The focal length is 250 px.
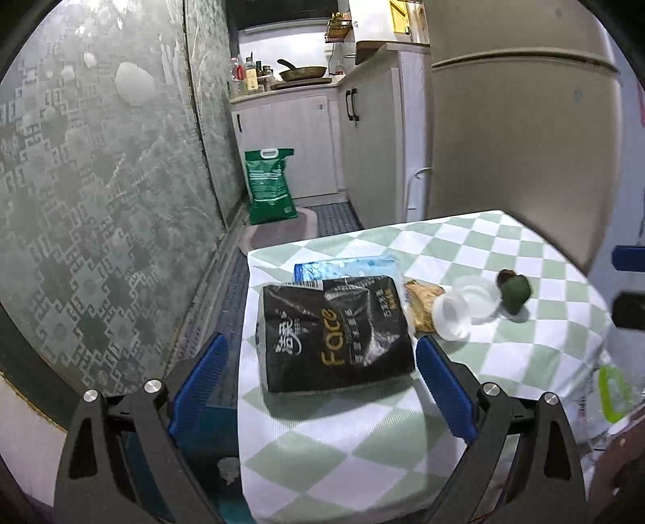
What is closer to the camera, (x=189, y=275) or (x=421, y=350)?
(x=421, y=350)

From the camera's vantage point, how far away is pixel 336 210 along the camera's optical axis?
1.405 m

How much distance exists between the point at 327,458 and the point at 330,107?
1.420m

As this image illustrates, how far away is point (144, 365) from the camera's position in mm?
407

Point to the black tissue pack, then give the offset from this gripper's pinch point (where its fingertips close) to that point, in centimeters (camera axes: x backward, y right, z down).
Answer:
(337,333), offset (1.8, 0.8, -0.4)

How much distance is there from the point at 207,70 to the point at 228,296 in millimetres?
1118

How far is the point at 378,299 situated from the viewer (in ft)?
0.410

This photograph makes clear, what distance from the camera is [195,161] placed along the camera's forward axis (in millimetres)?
767

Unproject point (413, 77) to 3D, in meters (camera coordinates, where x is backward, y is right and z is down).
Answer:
(-0.394, 0.202, -0.413)

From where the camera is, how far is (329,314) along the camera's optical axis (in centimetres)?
11.8

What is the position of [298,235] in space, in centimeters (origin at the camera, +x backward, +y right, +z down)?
(-120.8, -10.8, -15.6)

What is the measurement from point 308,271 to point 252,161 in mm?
1287

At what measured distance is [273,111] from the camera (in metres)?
1.139

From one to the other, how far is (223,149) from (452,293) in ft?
4.361

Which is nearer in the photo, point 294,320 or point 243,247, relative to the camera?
point 294,320

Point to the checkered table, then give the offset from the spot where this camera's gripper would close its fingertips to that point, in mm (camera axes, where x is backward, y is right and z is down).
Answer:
(464, 250), offset (-76, 137, -50)

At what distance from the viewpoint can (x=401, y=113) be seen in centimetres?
45.3

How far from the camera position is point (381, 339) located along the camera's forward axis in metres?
0.113

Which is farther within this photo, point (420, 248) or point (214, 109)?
point (214, 109)
